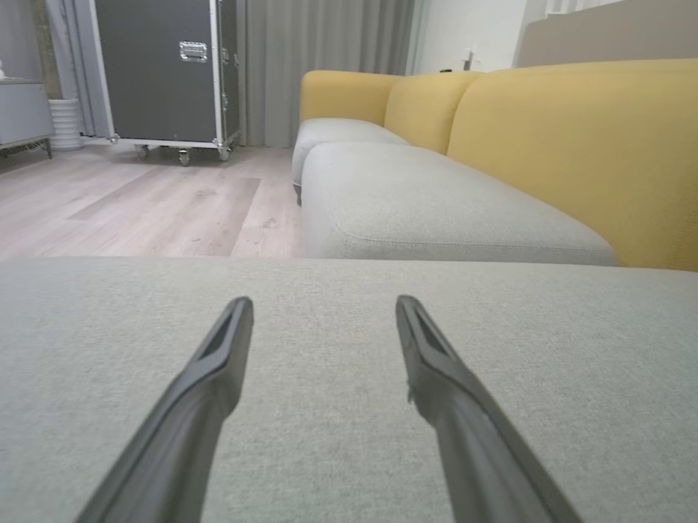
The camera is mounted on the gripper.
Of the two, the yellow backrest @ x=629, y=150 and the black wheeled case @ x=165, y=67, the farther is the black wheeled case.
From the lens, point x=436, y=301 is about 0.34 m away.
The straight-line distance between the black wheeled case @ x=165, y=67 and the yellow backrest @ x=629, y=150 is 2.37 m.
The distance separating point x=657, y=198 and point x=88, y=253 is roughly 1.50 m.
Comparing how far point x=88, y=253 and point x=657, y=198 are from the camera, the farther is point x=88, y=253.
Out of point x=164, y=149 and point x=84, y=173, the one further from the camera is point x=164, y=149.
